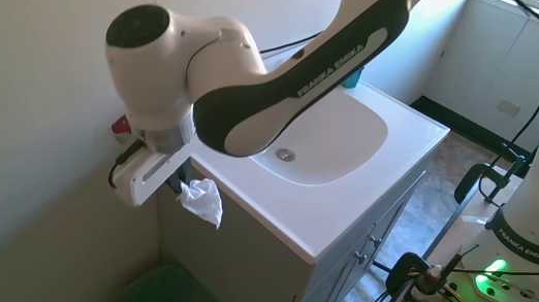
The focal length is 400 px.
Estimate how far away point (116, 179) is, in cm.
53.3
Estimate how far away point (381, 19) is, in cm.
38.8
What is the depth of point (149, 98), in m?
0.461
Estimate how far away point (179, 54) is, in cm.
44.5
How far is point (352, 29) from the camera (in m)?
0.388
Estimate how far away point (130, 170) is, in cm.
53.3
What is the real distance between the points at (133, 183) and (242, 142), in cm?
19.7
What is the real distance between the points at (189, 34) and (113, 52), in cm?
8.3
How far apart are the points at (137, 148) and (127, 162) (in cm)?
2.2
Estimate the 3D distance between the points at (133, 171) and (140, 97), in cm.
11.7
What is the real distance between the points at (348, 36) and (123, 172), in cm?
33.1
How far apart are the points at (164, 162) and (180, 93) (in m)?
0.138
